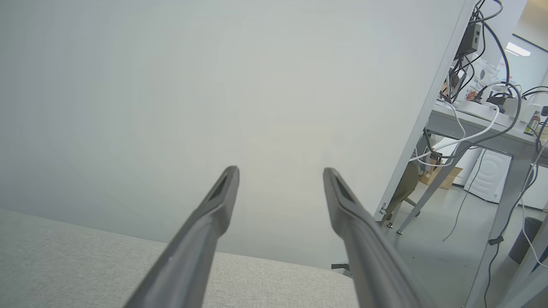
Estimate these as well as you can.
Question: Depth ordering question: the pale wall located at (x=170, y=85) in front of the spot at (x=56, y=263) relative to the camera? Answer in JSON.
Answer: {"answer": false}

Question: How far does the camera sit from the spot at (x=411, y=75) in meters? Roughly is fine. Answer in JSON.
Answer: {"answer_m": 0.51}

Question: What's the distance to the spot at (x=150, y=56) from the camera position in meters? Roughly is fine. Answer in JSON.
Answer: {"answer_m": 0.48}

Question: Relative to the camera, is the spot at (x=271, y=219) nearer than the spot at (x=359, y=14)? Answer in JSON.
Answer: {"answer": false}

Question: What depth does the camera see the spot at (x=98, y=151) at in meters? Roughly is fine. Answer in JSON.
Answer: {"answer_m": 0.54}

Question: How far do you reckon the spot at (x=359, y=14) is from the pale wall located at (x=170, y=85) in meters? Roughly is fine. Answer in JSON.
Answer: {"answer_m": 0.46}

Question: At what distance from the camera does the spot at (x=354, y=140) appear in meters? Roughly is fine. Answer in JSON.
Answer: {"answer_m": 0.55}

Question: How far do you reckon the spot at (x=56, y=263) is from the spot at (x=271, y=219) in meters? Roughly is fine. Answer in JSON.
Answer: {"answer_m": 0.45}

